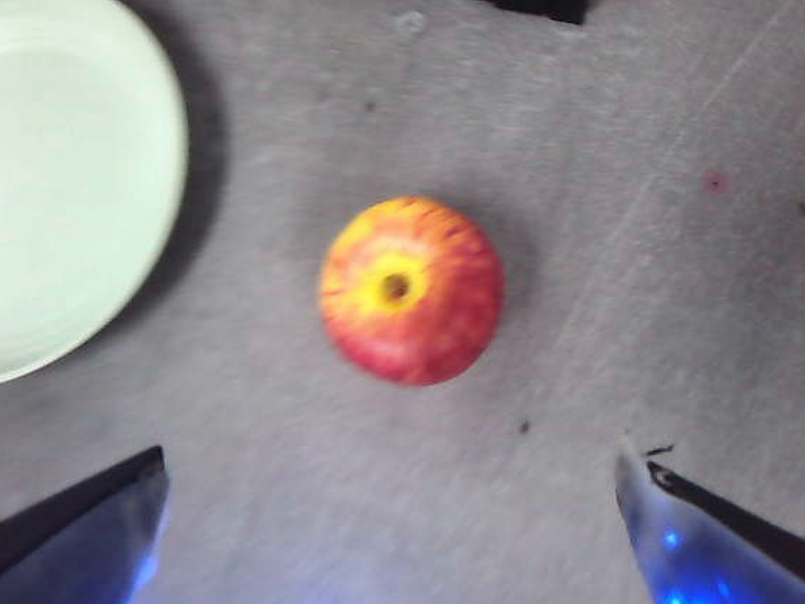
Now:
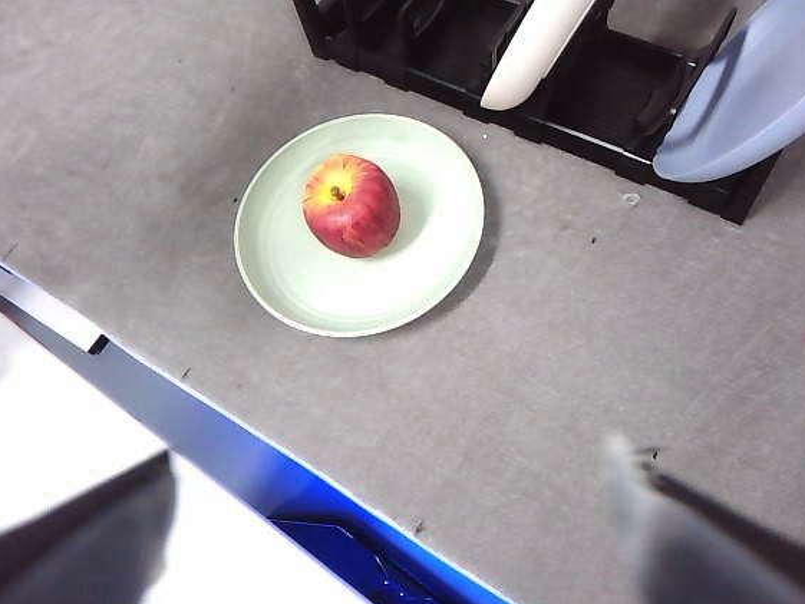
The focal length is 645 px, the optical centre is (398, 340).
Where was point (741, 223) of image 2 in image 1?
[581, 20]
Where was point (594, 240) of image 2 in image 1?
[371, 106]
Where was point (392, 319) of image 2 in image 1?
[87, 321]
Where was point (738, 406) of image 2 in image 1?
[631, 320]
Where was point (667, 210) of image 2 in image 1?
[469, 26]
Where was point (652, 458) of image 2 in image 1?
[524, 435]
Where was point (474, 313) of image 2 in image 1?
[214, 275]
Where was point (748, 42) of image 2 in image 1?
out of view
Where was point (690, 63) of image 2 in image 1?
out of view
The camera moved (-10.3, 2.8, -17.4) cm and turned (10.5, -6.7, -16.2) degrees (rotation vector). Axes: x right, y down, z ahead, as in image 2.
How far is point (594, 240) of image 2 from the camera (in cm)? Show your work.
Same point in image 1: (371, 106)
Lens distortion: small
With the camera's turn undone = (371, 106) rotated by (-10.5, 6.7, 16.2) degrees = (493, 242)
Disparity in x = 493 − 594 = -101 px
Pixels from centre = 493 − 398 = 95 px
Depth = (focal length × move right − pixels from centre × move ahead) / disparity = (645 × (-10.3) − 95 × (-17.4)) / (-101) = (-6643.5 − (-1653)) / (-101) = -4990.5 / (-101) = 49.4 cm
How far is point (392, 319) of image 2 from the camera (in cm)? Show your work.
Same point in image 1: (87, 321)
Lens distortion: small
With the camera's turn undone = (87, 321) rotated by (-10.5, 6.7, 16.2) degrees = (175, 364)
Disparity in x = 175 − 392 = -217 px
Pixels from centre = 175 − 398 = -223 px
Depth = (focal length × move right − pixels from centre × move ahead) / disparity = (645 × (-10.3) − (-223) × (-17.4)) / (-217) = (-6643.5 − 3880.2) / (-217) = -10523.7 / (-217) = 48.5 cm
